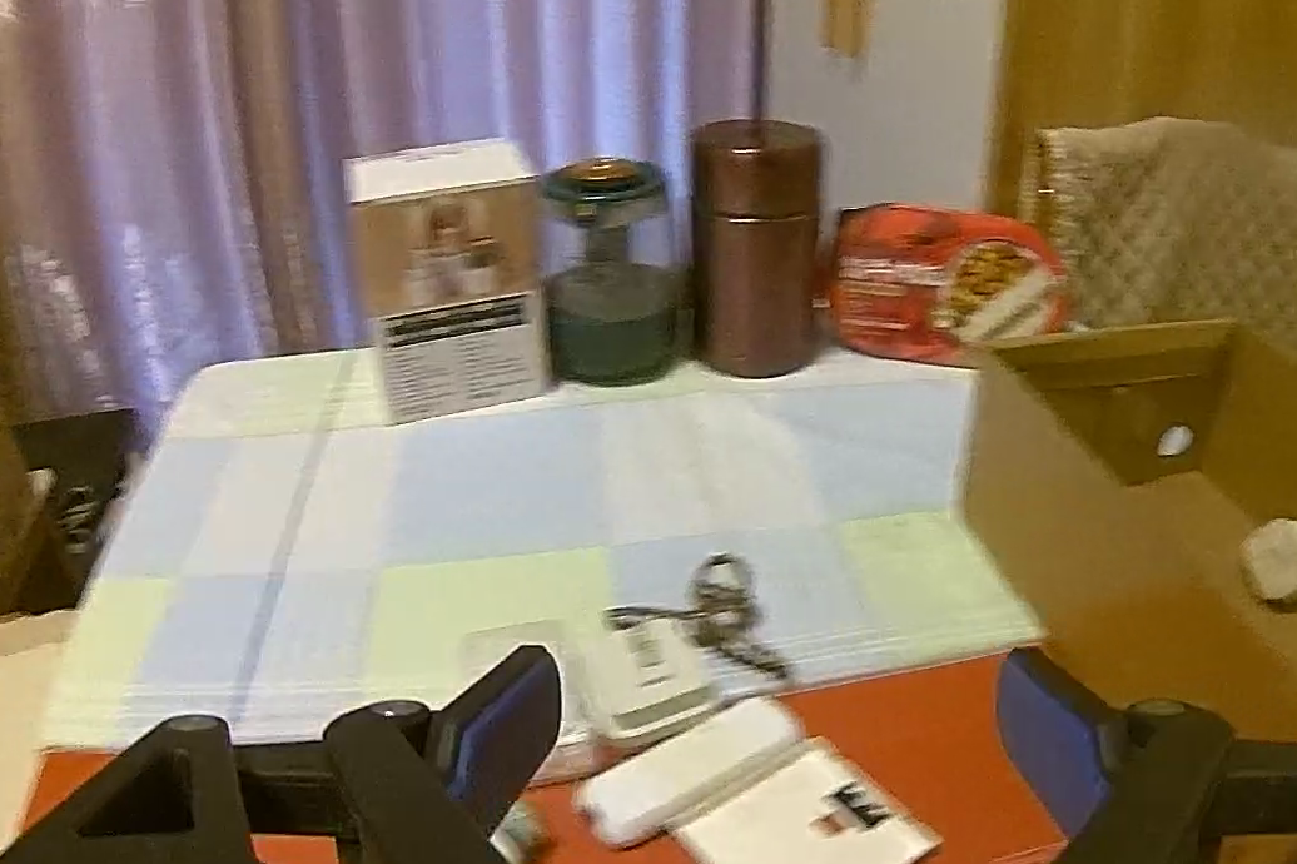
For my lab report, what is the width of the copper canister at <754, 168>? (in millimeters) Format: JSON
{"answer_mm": 96}
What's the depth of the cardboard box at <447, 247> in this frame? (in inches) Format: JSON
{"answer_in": 24.5}
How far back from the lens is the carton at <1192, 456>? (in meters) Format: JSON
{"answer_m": 0.648}
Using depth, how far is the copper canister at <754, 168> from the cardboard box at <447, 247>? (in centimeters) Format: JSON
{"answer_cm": 23.2}
